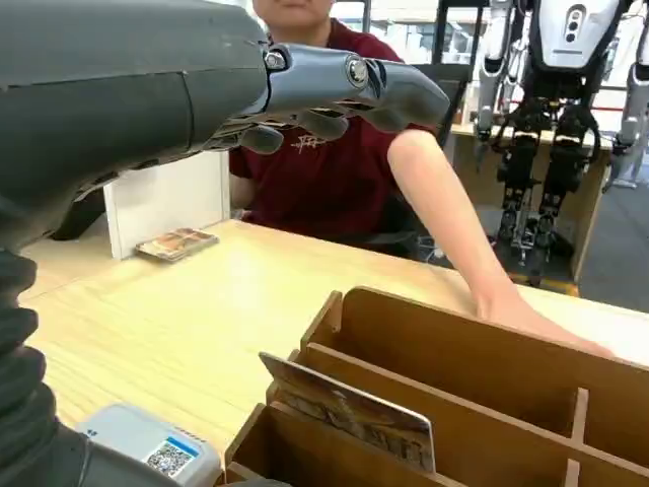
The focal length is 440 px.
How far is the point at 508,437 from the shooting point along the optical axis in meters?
0.13

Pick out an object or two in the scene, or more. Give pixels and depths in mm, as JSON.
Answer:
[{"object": "card", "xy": [352, 411], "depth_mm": 123}]

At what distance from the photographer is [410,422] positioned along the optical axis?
0.11 meters

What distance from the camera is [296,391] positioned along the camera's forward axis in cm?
13.5

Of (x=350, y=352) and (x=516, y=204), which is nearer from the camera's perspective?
(x=350, y=352)

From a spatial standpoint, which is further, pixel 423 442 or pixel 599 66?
pixel 599 66

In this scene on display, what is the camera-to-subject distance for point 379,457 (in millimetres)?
134

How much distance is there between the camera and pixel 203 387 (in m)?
0.32

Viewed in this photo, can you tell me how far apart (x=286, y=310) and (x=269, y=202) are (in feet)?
1.14

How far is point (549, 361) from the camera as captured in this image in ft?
0.48

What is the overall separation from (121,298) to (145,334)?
0.08m

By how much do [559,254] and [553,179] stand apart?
578 mm

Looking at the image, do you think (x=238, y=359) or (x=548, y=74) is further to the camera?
(x=548, y=74)

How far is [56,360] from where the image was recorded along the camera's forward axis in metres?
0.34

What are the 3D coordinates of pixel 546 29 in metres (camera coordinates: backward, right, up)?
(-1.460, 0.761, 0.734)

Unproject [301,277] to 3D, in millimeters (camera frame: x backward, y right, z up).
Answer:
(-524, -27, -41)

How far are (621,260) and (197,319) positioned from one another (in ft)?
7.83

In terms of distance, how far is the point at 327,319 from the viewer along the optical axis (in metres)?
0.18
